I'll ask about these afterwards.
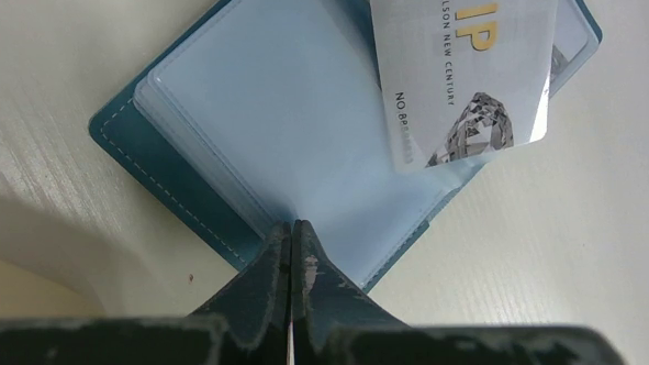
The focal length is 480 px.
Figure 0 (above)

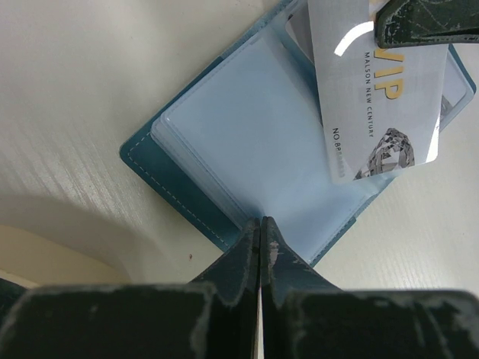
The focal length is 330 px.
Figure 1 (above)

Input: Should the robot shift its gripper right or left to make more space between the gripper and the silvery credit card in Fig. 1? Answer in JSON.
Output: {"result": "left"}
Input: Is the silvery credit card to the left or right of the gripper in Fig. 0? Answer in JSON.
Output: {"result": "right"}
